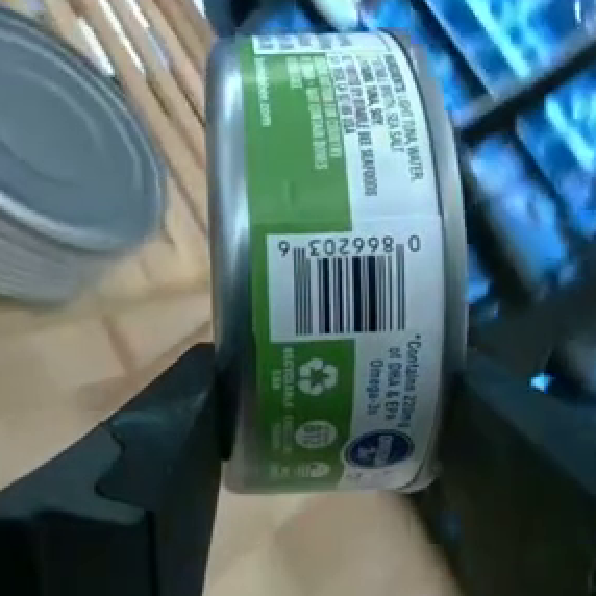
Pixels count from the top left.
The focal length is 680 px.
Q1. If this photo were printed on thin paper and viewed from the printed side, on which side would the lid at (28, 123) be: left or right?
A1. left

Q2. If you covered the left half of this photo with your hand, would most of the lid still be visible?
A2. no

